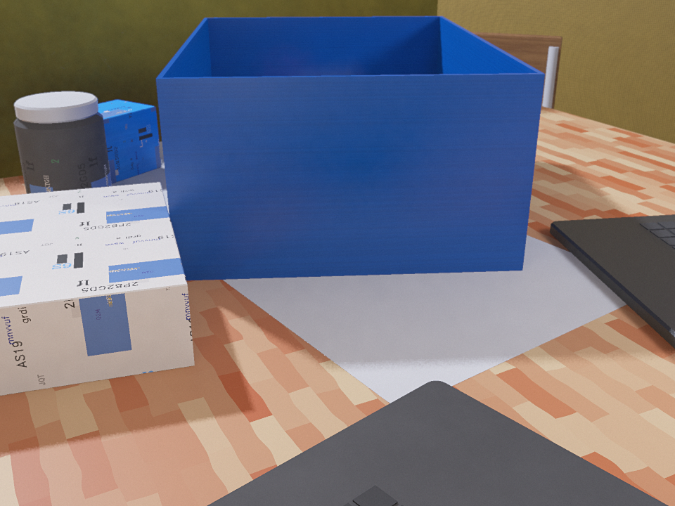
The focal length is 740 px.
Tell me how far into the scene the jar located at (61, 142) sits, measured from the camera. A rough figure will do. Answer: Approximately 71 centimetres
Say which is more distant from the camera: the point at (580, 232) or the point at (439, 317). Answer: The point at (580, 232)
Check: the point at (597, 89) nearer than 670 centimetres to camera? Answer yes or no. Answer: Yes
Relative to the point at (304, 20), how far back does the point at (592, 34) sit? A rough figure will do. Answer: Approximately 268 centimetres
